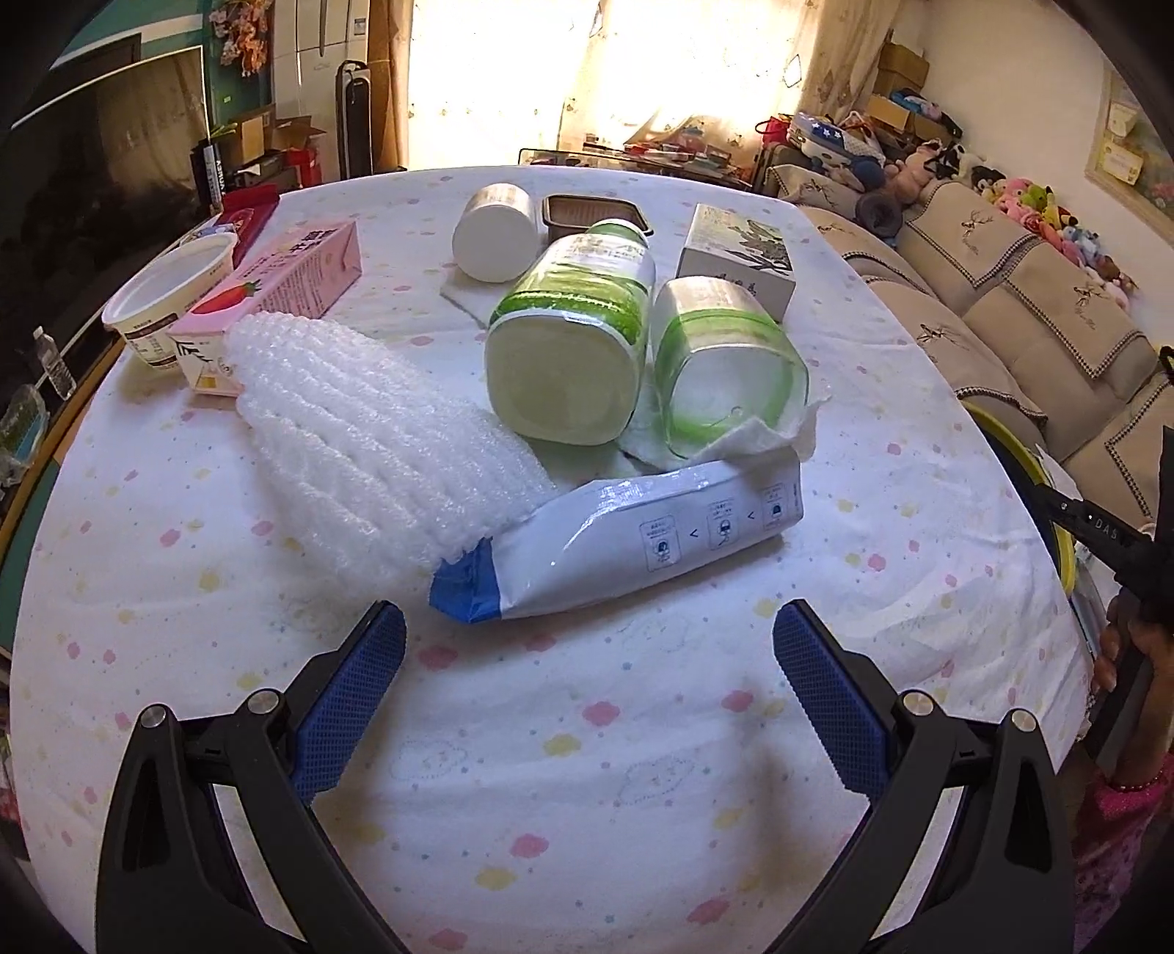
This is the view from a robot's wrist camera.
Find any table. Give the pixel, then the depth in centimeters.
(588, 734), 11 cm
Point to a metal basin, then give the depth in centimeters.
No metal basin in view, so I can't say.
